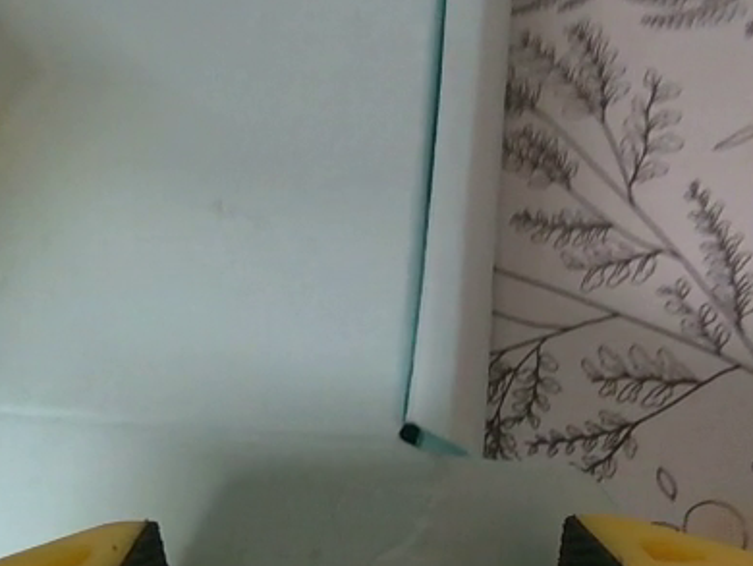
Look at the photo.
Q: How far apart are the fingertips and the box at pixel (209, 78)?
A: Approximately 73 mm
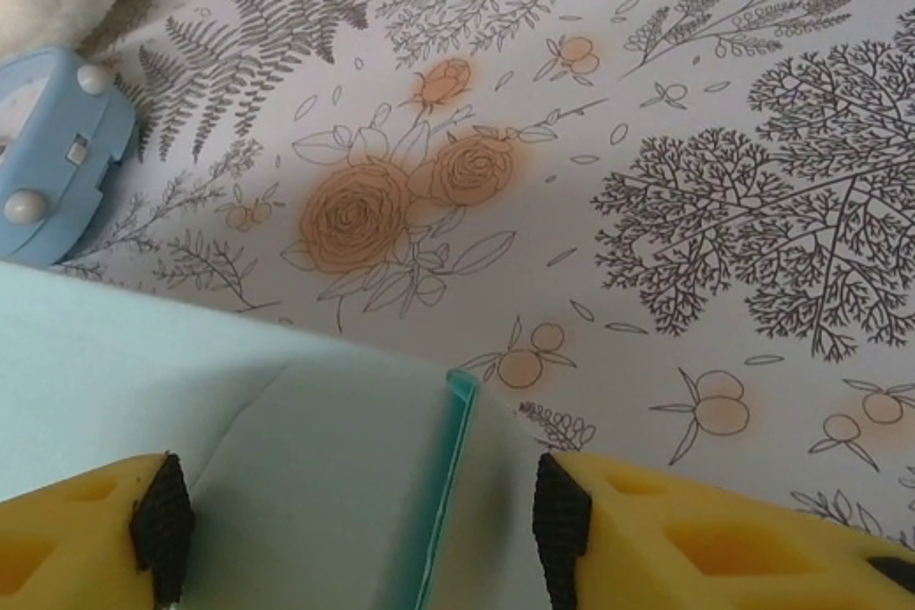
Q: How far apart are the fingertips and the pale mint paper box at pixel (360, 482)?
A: Approximately 10 mm
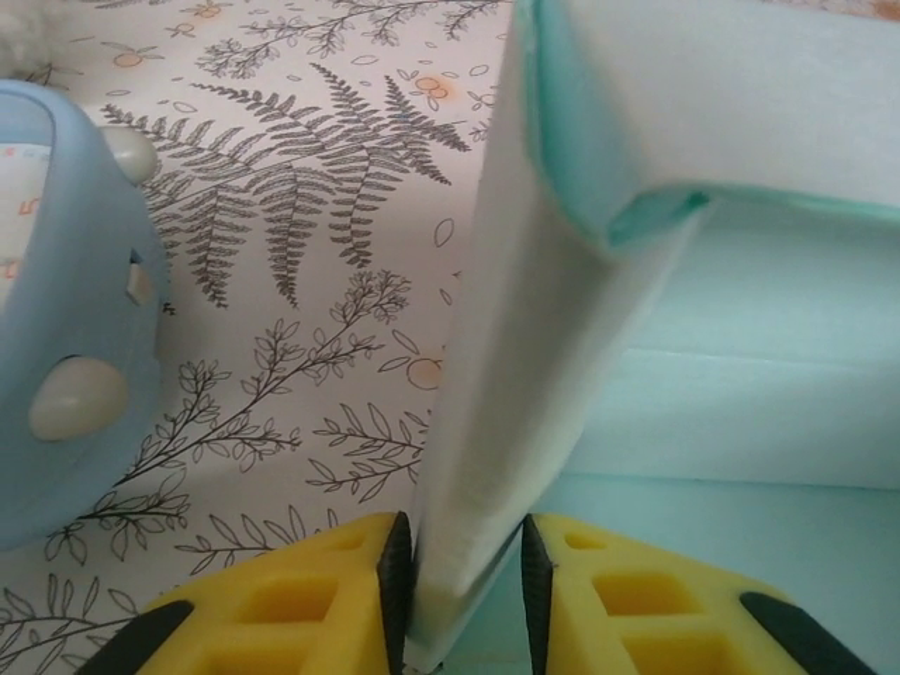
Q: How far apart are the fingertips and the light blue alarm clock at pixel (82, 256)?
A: Approximately 80 mm
